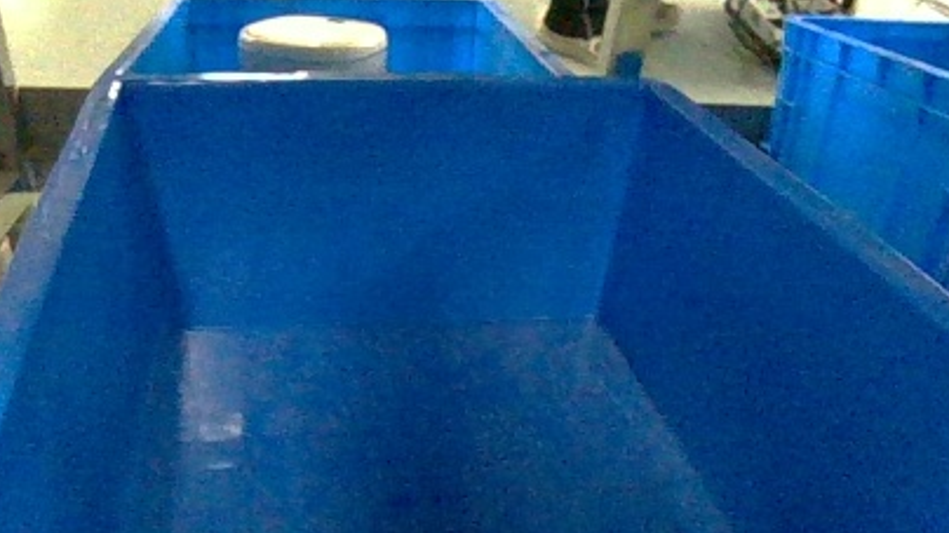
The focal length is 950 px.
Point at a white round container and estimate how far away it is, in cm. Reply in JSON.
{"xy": [327, 45], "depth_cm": 88.1}
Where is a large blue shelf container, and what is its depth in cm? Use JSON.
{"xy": [496, 336], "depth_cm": 66.1}
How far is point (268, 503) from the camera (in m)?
0.518
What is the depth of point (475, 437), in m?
0.573
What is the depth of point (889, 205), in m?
0.842
